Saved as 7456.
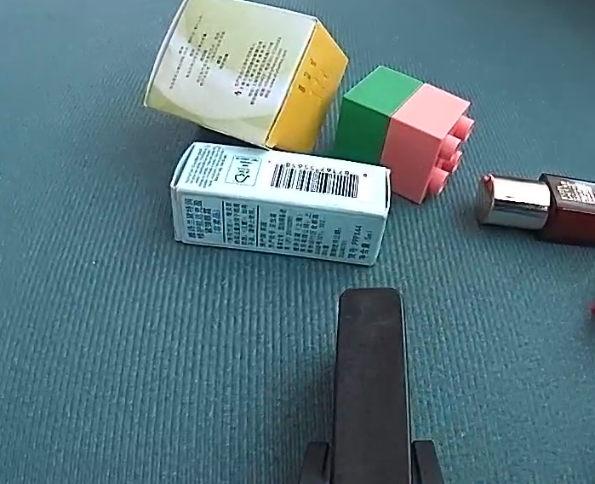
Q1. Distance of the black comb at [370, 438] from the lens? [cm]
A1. 10.0

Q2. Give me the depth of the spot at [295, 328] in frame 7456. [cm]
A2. 15.1

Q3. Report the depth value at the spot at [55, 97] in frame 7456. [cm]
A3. 22.8

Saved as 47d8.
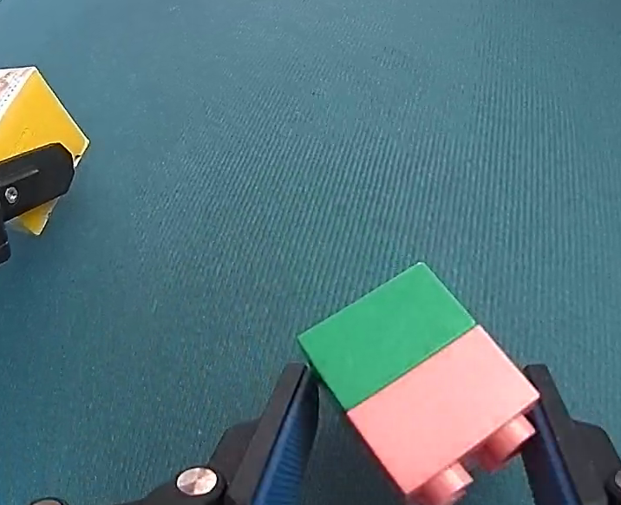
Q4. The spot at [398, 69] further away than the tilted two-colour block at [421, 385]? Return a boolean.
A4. True

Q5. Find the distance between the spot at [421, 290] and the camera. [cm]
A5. 10.5

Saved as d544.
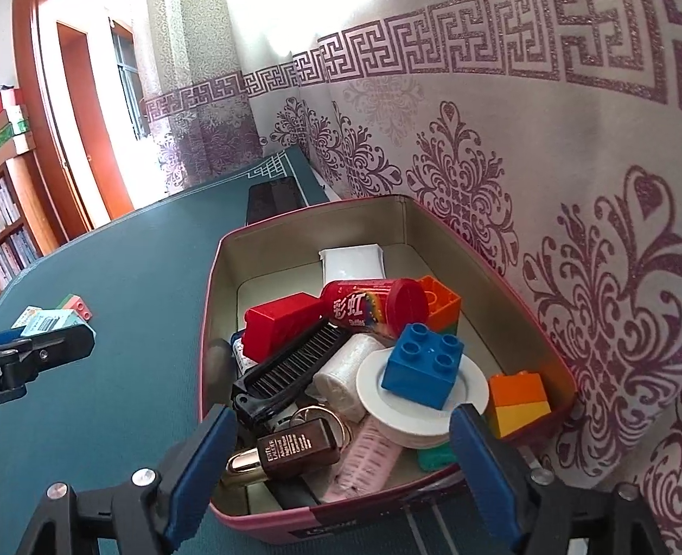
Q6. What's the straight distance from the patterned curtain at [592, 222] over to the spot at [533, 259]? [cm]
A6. 5.2

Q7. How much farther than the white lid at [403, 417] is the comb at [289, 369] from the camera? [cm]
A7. 4.9

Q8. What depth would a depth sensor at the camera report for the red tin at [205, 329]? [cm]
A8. 18.9

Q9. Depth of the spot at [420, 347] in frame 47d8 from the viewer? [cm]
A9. 9.8

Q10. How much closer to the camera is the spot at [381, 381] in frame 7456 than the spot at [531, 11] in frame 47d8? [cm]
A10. 13.4

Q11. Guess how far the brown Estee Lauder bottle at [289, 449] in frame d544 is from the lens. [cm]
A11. 13.7

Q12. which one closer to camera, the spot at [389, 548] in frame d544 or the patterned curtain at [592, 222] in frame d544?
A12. patterned curtain at [592, 222] in frame d544

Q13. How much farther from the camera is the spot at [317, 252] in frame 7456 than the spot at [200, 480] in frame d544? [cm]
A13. 9.3

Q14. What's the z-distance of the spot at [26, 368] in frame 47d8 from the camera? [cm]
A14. 18.4

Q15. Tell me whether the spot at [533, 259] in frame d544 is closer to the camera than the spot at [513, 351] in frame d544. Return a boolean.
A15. True

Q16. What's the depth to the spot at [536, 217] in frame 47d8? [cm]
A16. 17.1

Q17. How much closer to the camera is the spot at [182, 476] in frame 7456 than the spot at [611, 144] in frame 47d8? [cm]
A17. 6.2

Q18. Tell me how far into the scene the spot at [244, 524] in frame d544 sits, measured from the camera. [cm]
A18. 10.0

